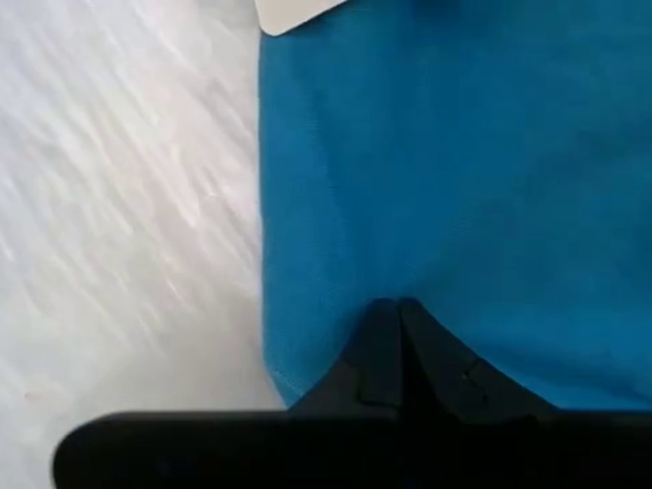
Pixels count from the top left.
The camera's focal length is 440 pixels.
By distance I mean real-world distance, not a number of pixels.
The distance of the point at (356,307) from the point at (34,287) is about eighty-five millimetres.
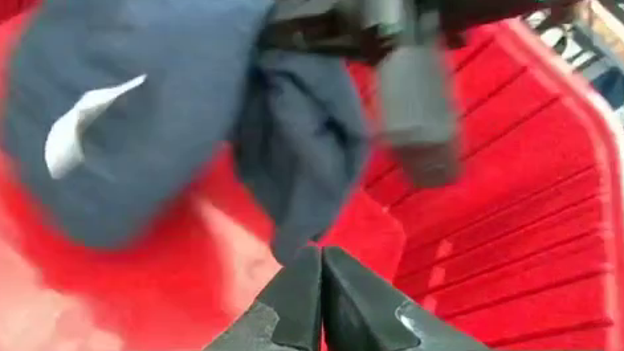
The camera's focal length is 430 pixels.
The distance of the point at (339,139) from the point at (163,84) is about ninety-three millimetres.
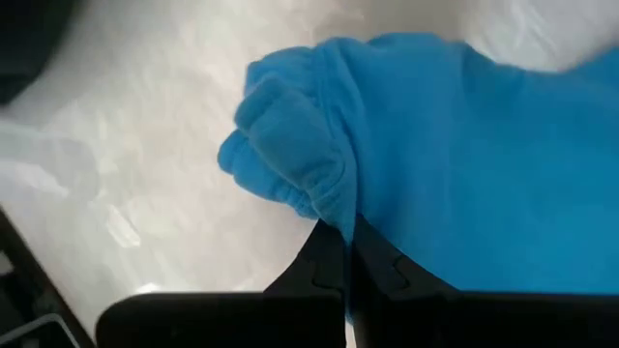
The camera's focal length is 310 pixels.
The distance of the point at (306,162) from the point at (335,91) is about thirty-two millimetres.
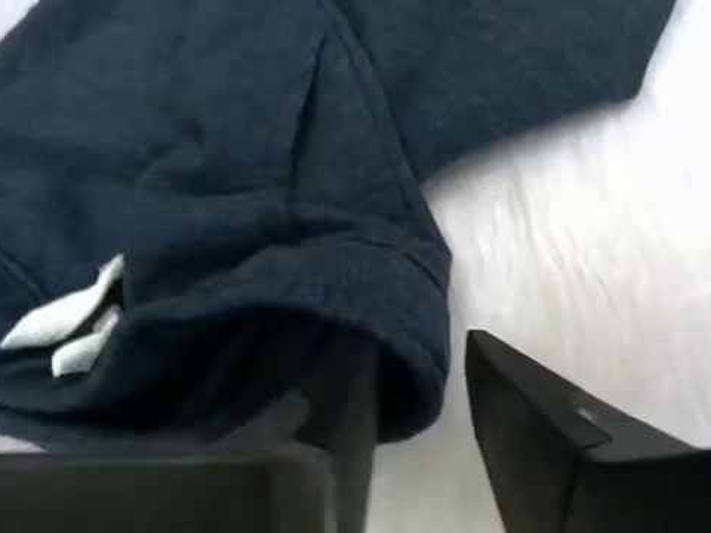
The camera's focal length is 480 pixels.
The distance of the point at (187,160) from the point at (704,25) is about one hundred eighty-four millimetres.
